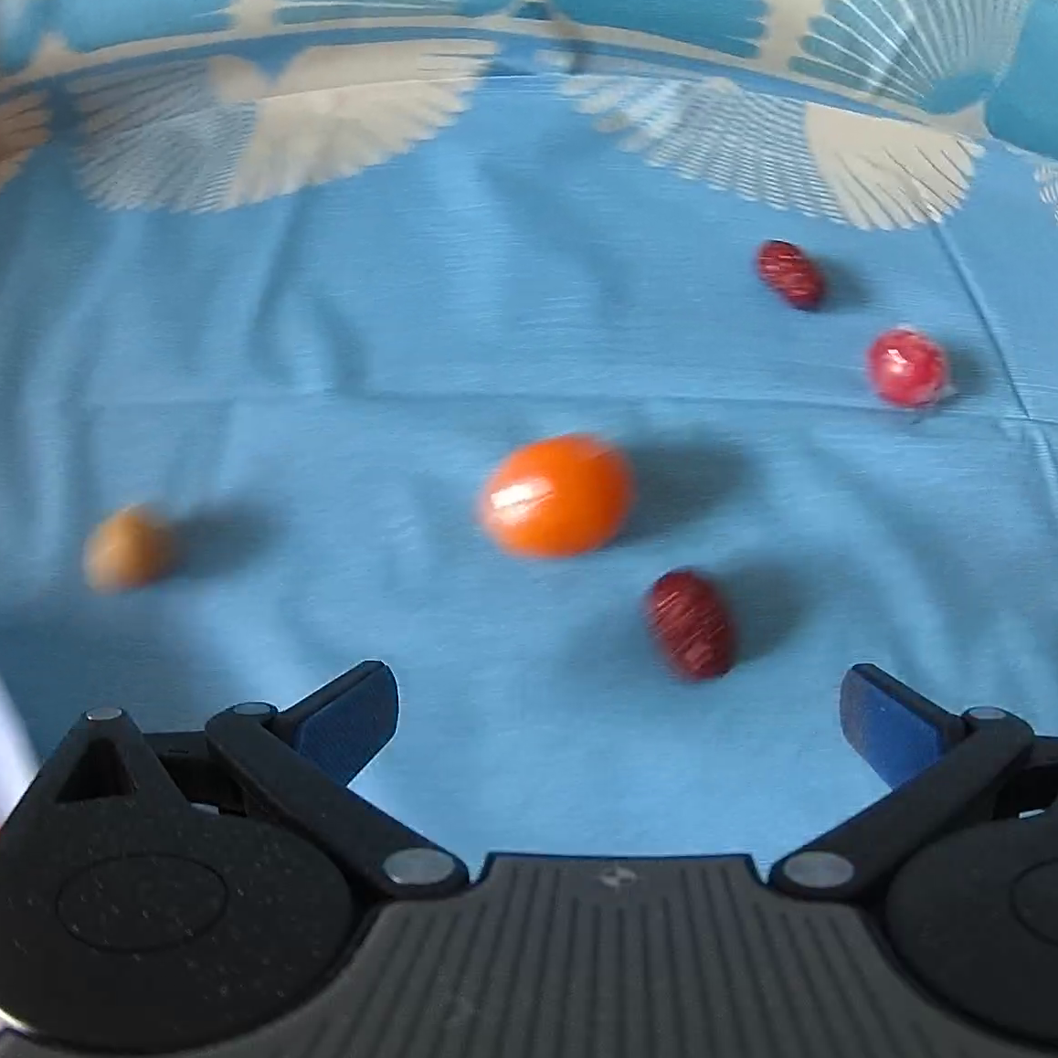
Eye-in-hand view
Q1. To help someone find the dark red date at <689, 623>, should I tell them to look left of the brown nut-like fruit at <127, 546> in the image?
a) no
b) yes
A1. a)

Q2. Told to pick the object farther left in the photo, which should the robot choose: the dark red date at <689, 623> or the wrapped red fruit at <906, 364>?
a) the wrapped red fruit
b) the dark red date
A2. b)

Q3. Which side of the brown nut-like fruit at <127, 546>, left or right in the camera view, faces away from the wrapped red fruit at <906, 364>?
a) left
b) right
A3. a)

